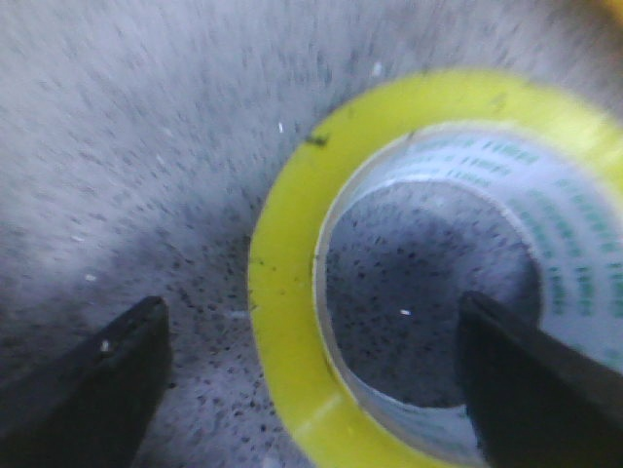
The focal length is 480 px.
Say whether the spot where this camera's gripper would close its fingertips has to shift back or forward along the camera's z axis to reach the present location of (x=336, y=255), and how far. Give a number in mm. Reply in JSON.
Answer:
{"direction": "forward", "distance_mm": 39}

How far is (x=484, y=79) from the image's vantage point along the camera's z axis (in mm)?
123

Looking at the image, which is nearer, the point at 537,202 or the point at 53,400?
the point at 53,400

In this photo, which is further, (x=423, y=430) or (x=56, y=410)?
(x=423, y=430)

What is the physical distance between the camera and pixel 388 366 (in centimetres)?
15.0

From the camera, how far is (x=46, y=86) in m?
0.162

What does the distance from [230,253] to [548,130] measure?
9.8cm

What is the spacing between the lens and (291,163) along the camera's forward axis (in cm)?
12.1

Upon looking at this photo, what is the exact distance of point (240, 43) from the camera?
16.7 cm

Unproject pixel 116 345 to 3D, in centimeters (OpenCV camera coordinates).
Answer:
(-3.4, 2.3, 8.4)

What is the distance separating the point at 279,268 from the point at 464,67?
0.337ft

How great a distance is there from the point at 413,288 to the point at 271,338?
2.36 inches

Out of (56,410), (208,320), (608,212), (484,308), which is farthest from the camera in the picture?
(208,320)

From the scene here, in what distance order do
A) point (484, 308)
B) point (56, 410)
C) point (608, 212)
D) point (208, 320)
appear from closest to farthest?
point (56, 410)
point (484, 308)
point (608, 212)
point (208, 320)

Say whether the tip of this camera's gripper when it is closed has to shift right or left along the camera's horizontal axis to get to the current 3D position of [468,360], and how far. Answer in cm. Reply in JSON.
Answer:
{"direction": "right", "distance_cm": 3.4}

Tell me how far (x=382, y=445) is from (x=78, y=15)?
164 millimetres

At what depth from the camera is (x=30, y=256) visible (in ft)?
0.496

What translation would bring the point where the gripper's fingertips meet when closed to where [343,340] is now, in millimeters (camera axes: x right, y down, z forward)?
(10, 6, 34)

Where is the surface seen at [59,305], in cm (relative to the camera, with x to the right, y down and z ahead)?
(-7.7, 2.8, 14.9)

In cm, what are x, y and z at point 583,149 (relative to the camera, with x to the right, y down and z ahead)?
(6.9, -1.6, 12.3)

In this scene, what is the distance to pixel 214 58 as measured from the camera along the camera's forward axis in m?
0.166

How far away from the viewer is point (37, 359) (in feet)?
0.477

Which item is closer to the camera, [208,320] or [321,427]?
[321,427]

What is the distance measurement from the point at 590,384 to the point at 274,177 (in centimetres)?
10.8

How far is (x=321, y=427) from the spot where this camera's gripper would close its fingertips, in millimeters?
17

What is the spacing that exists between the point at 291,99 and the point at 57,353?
108mm

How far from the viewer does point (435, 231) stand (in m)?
0.158
